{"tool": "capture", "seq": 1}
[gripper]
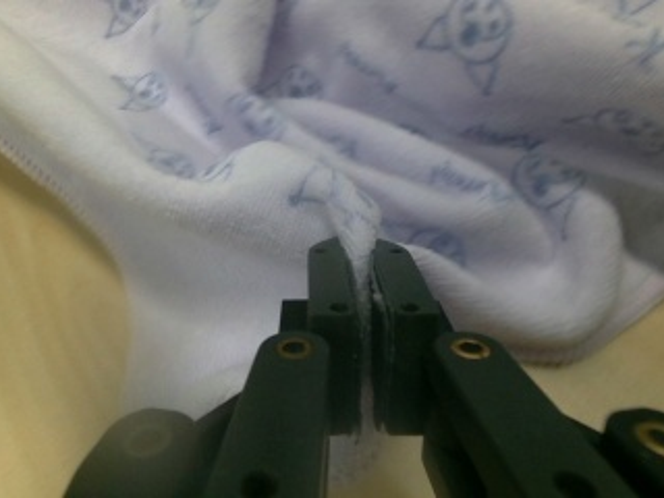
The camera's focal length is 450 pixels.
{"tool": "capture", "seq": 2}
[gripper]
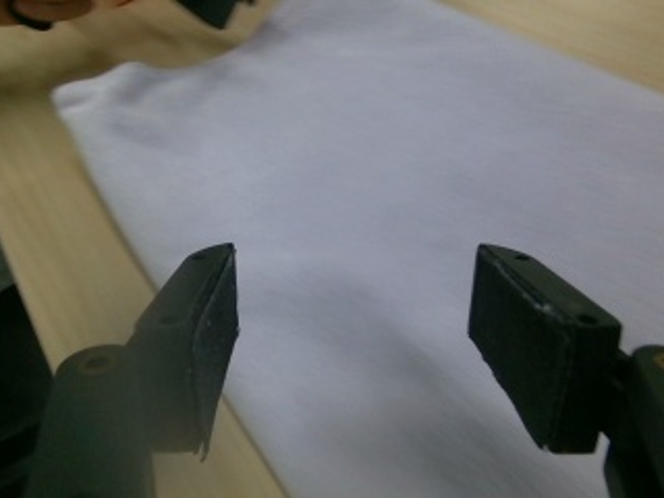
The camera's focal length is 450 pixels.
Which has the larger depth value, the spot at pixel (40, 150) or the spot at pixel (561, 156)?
the spot at pixel (40, 150)
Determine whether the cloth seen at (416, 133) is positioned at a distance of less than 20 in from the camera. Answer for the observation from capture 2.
yep
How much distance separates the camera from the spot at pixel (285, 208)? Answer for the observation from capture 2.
8.2 in
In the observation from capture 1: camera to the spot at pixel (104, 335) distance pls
5.8 in
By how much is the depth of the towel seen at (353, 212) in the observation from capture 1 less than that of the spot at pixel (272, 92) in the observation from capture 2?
5.3 in
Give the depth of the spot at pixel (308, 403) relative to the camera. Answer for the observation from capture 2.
6.2 in
